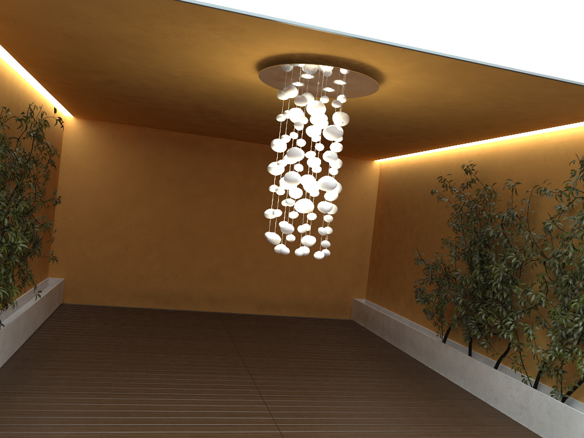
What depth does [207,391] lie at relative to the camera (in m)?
4.94

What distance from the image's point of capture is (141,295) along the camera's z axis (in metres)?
8.47

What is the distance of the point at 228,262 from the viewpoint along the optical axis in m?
8.82

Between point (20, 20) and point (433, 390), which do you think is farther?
point (433, 390)

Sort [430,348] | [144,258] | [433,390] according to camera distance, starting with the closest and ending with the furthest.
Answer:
[433,390]
[430,348]
[144,258]

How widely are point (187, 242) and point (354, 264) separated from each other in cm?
309

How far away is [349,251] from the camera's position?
939 centimetres

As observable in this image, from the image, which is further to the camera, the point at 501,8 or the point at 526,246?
the point at 526,246

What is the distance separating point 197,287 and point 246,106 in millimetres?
3967

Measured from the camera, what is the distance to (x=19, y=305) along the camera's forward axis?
21.0 ft

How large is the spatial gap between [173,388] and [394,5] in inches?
154

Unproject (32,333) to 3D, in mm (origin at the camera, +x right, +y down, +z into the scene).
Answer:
(-3198, 1415, 6226)

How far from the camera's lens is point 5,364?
16.7 ft

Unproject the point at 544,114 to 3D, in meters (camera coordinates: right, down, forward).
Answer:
(2.34, -0.97, 4.68)

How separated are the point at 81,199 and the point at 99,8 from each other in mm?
5484

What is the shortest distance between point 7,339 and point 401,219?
19.3 feet

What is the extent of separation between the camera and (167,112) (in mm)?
6778

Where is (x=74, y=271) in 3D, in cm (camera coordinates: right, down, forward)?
(-351, 85, 819)

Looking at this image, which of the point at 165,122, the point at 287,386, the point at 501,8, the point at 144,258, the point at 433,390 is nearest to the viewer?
the point at 501,8

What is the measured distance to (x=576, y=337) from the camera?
443 centimetres

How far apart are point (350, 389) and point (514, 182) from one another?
3.00 m

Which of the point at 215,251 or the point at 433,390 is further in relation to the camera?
the point at 215,251

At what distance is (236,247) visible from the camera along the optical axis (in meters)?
8.85
